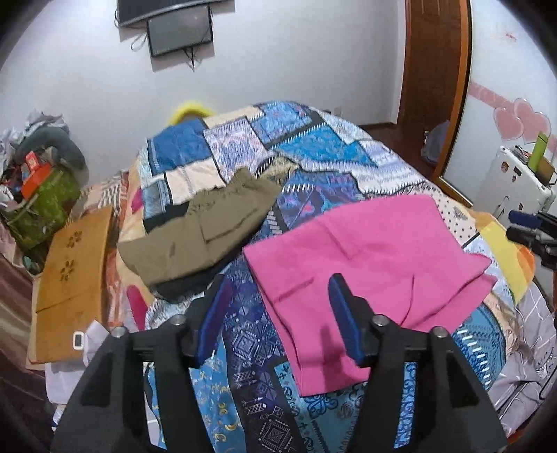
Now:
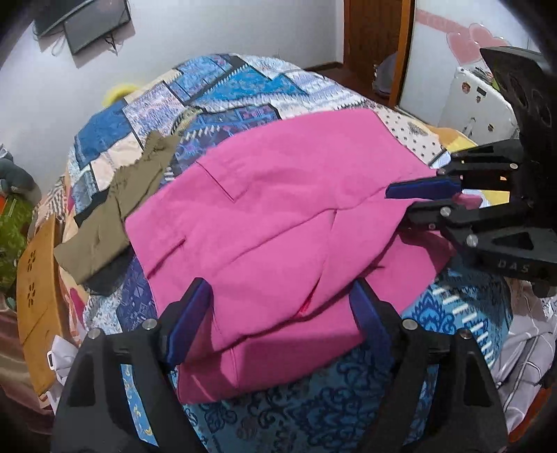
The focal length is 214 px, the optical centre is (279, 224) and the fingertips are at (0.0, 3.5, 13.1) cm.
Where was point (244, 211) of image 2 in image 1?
[356, 267]
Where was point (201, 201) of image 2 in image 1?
[323, 253]
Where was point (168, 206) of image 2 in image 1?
[295, 250]
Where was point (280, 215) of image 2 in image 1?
[382, 276]
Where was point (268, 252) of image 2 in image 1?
[376, 298]
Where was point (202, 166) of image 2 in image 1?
[325, 229]
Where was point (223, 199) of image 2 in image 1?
[340, 255]
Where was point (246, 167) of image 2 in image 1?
[358, 236]
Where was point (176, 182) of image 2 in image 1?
[300, 233]
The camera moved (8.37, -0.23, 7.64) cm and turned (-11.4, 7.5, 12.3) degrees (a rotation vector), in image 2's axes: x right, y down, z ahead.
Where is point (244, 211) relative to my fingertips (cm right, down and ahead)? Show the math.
Match in image 1: (356, 267)
Lens distortion: too large to triangulate
Estimated depth ≈ 15.3 cm
Right of the camera = (x - centre x) · depth / focal length = (244 - 279) · 15.3 / 214 = -2.5 cm
Down from the camera = (y - centre y) · depth / focal length = (211 - 224) · 15.3 / 214 = -0.9 cm
From the fingertips = (right, down, depth) - fingertips = (-2.5, -0.9, 15.3) - (0.0, 3.5, 13.1) = (-2.5, -4.4, 2.2) cm
If I closed now, would that point be between the fingertips? no
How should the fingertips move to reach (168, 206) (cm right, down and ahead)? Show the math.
Match in image 1: (295, 250)
Lens distortion: too large to triangulate
Estimated depth ≈ 17.1 cm
Right of the camera ≈ -9.8 cm
Down from the camera ≈ -1.6 cm
From the fingertips = (right, down, depth) - fingertips = (-9.8, -1.6, 17.1) - (0.0, 3.5, 13.1) = (-9.8, -5.1, 4.0) cm
If I closed now, would that point be between the fingertips? no
